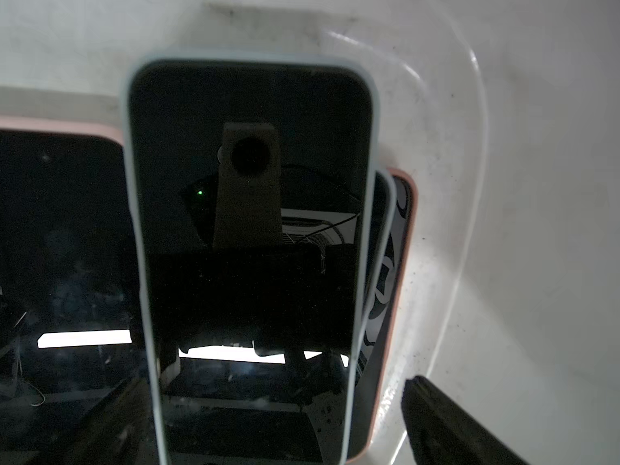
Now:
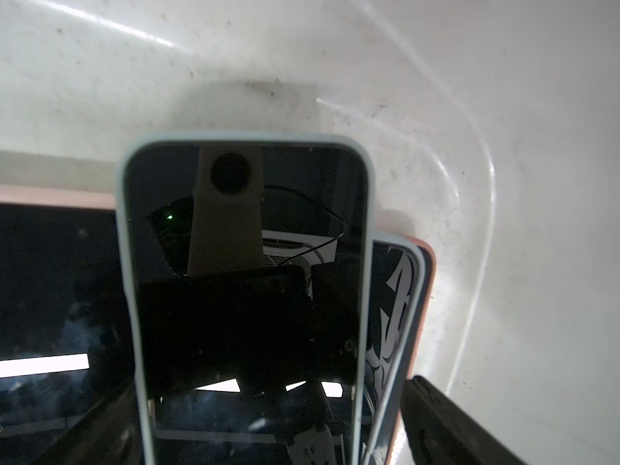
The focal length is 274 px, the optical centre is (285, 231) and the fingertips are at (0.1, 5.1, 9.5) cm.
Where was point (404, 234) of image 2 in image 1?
[389, 168]
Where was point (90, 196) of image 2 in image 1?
[94, 127]
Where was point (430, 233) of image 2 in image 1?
[419, 168]
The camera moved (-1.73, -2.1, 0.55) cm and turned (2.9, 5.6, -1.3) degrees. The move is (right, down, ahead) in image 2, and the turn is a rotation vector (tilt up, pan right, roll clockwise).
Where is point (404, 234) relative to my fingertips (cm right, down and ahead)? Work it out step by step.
Same point in image 1: (389, 168)
Lens distortion: small, but non-square pixels can throw off triangulation
Depth ≈ 12.1 cm
Right of the camera = (x - centre x) * depth / focal length = (404 - 285) * 12.1 / 274 = 5.3 cm
Down from the camera = (y - centre y) * depth / focal length = (234 - 231) * 12.1 / 274 = 0.1 cm
From the fingertips = (right, down, depth) - fingertips = (5.3, 0.1, 12.1) - (0.1, 5.1, 9.5) = (5.2, -5.0, 2.6) cm
Is that point where the fingertips would close? no
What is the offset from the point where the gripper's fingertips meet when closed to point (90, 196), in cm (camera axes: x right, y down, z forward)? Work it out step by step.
Same point in image 1: (94, 127)
Lens distortion: small
Corrected for the turn = (94, 127) rotated by (-2.9, -5.6, 1.3) degrees = (58, 130)
Parallax in y = 130 - 196 = -66 px
Pixels from centre = 130 - 231 = -101 px
Depth = (focal length * move down - pixels from centre * move ahead) / parallax = (274 * (-2.1) - (-101) * 0.55) / (-66) = (-575.4 - (-55.55)) / (-66) = -519.85 / (-66) = 7.9 cm
Right of the camera = (x - centre x) * depth / focal length = (90 - 285) * 7.9 / 274 = -5.6 cm
Down from the camera = (y - centre y) * depth / focal length = (196 - 231) * 7.9 / 274 = -1.0 cm
From the fingertips = (right, down, depth) - fingertips = (-5.6, -1.0, 7.9) - (0.1, 5.1, 9.5) = (-5.7, -6.1, -1.6) cm
Is that point where the fingertips would close? no
